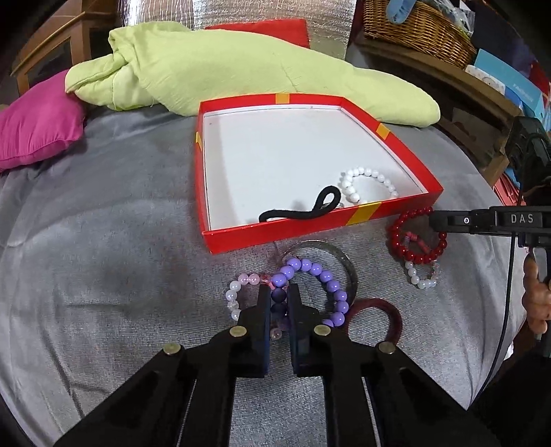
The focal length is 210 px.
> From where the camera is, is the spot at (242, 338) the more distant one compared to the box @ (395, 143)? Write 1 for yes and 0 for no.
0
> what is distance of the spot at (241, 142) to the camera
Approx. 9.8 inches.
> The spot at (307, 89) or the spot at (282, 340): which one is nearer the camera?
The spot at (282, 340).
